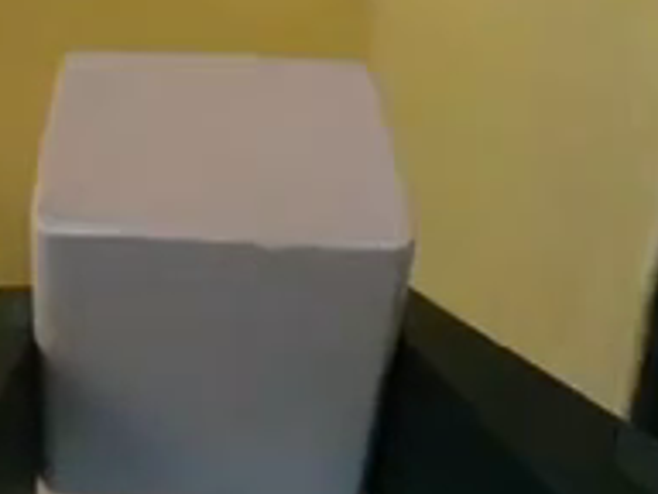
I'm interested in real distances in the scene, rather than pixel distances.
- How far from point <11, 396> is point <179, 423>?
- The distance is about 17 millimetres.
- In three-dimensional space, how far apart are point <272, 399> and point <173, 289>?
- They're about 13 millimetres apart.
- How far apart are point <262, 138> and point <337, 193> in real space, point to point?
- Around 9 millimetres, point to point.
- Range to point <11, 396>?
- 80 millimetres or so.
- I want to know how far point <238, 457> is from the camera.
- Roughly 96 millimetres.
